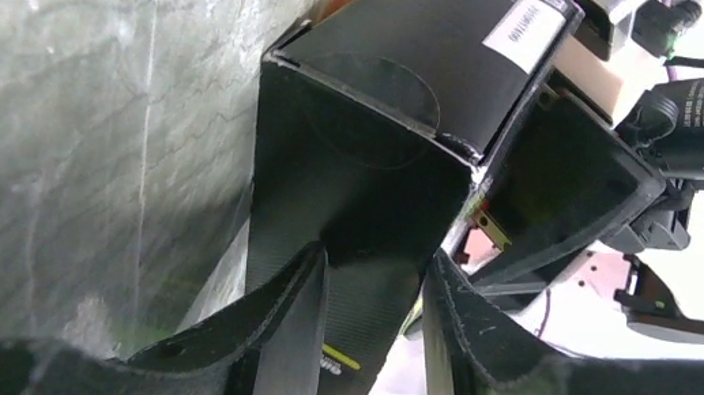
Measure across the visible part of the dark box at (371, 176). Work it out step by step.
Physical span: about 5.1 cm
Opposite edges: (258, 111), (452, 223)
Span in the image = sqrt((452 - 258)^2 + (223 - 111)^2) = 224 px
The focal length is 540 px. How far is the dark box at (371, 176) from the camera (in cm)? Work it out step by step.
Distance from the camera = focal length * physical span / span in the image = 540 * 5.1 / 224 = 12.3 cm
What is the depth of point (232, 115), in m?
0.109
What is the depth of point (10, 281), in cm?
6.2
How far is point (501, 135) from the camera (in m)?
0.118
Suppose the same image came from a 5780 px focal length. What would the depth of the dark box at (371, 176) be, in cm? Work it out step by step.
Distance from the camera = focal length * physical span / span in the image = 5780 * 5.1 / 224 = 131.6 cm
